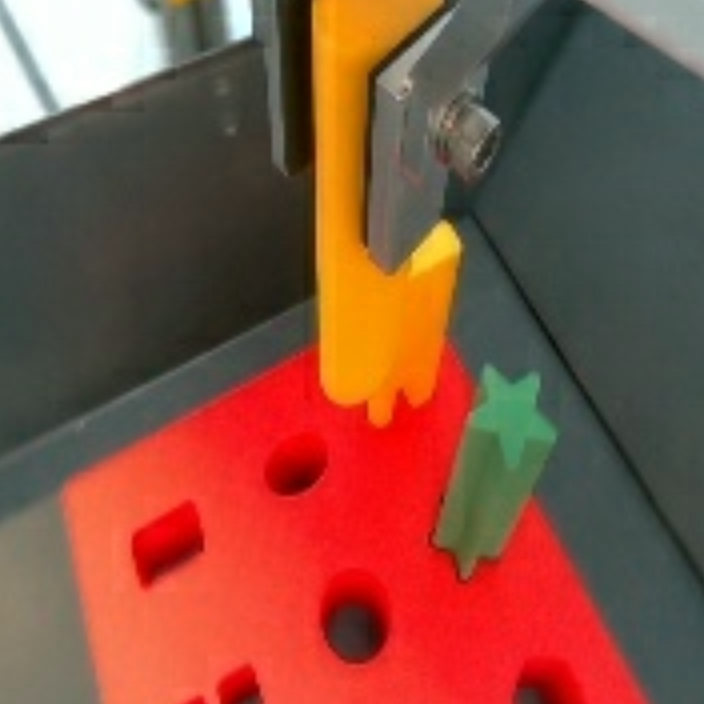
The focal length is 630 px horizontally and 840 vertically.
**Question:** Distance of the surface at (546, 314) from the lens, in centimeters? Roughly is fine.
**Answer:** About 45 centimetres.

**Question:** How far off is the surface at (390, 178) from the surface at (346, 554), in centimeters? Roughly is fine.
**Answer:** 22 centimetres

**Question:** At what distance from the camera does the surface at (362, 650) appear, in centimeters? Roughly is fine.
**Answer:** Roughly 35 centimetres from the viewpoint.

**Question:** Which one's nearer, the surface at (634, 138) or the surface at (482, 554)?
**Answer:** The surface at (482, 554) is nearer the lens.

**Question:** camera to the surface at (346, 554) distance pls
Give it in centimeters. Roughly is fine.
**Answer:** The camera is 33 centimetres from the surface at (346, 554).

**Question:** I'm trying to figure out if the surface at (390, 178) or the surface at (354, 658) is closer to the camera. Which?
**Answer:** Pretty sure it's the surface at (390, 178).

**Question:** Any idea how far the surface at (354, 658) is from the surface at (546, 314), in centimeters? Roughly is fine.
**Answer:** It's about 22 centimetres.

